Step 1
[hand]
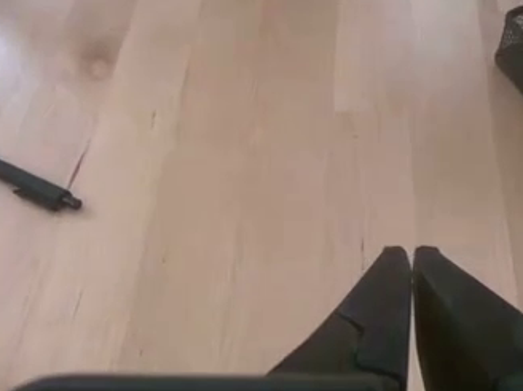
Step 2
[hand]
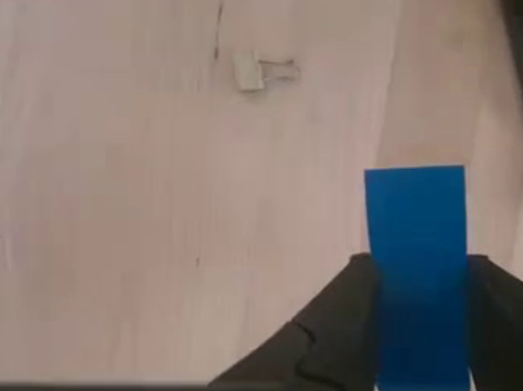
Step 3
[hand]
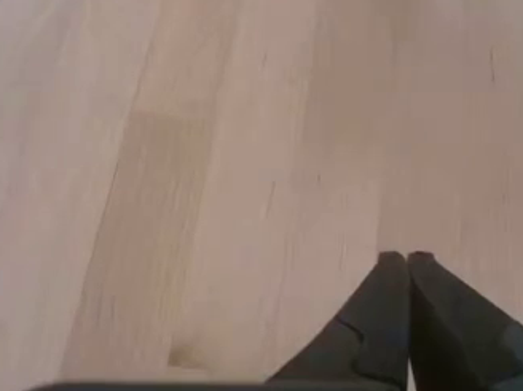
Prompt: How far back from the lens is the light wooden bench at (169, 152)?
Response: 0.29 metres.

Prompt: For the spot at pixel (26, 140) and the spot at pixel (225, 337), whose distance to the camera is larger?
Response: The spot at pixel (26, 140).

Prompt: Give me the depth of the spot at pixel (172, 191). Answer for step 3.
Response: 0.28 metres.

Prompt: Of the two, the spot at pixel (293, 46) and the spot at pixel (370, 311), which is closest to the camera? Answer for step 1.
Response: The spot at pixel (370, 311).

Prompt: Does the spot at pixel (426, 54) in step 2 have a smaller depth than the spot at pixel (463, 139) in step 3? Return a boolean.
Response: True

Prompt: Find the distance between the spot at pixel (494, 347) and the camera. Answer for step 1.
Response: 0.06 metres.

